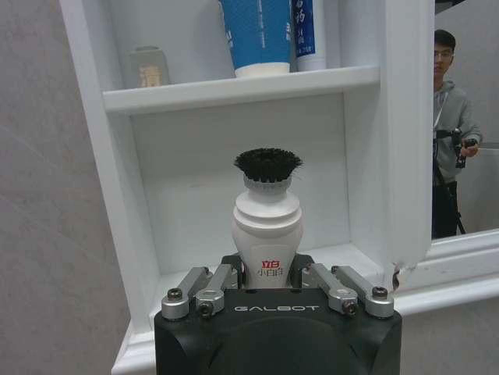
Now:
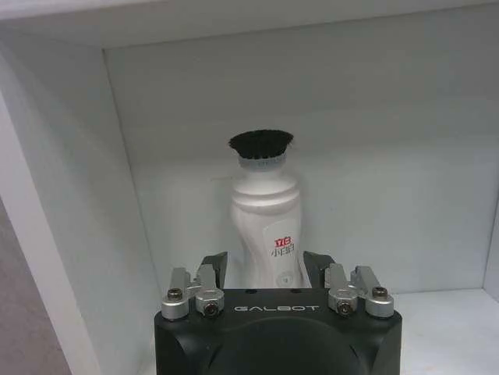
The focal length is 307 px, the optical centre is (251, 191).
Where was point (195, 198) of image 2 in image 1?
[169, 194]
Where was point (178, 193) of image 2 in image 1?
[159, 191]
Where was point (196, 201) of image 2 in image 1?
[170, 196]
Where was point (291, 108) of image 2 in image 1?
[227, 143]
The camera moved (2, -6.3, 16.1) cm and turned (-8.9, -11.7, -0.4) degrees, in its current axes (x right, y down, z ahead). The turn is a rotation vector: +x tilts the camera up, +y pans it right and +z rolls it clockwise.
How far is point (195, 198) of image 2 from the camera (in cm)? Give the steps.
In image 1: (169, 194)
Lens distortion: small
Without the rotation = (169, 194) rotated by (8.9, 11.7, 0.4) degrees = (233, 146)
Parallax in y = 146 - 198 = -52 px
Pixels from centre = 146 - 191 = -45 px
Depth = (focal length * move down - pixels from centre * move ahead) / parallax = (307 * (-6.3) - (-45) * 16.1) / (-52) = (-1934.1 - (-724.5)) / (-52) = -1209.6 / (-52) = 23.3 cm
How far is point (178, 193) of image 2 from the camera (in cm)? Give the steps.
In image 1: (159, 191)
Lens distortion: small
Without the rotation = (159, 191) rotated by (8.9, 11.7, 0.4) degrees = (224, 143)
Parallax in y = 143 - 193 = -50 px
Pixels from centre = 143 - 191 = -48 px
Depth = (focal length * move down - pixels from centre * move ahead) / parallax = (307 * (-6.3) - (-48) * 16.1) / (-50) = (-1934.1 - (-772.8)) / (-50) = -1161.3 / (-50) = 23.2 cm
